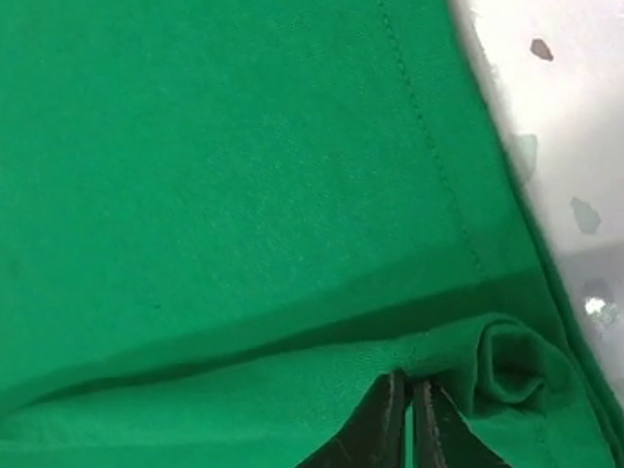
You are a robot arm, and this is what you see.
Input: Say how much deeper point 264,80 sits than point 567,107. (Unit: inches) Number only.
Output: 1.5
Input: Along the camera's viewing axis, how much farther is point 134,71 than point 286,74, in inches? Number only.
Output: 1.1
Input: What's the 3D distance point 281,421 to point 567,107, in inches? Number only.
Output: 5.1
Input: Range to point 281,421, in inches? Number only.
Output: 8.5
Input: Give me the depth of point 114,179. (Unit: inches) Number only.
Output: 8.8
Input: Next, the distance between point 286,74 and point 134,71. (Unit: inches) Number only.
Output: 1.9
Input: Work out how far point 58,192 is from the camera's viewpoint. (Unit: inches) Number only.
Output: 9.4
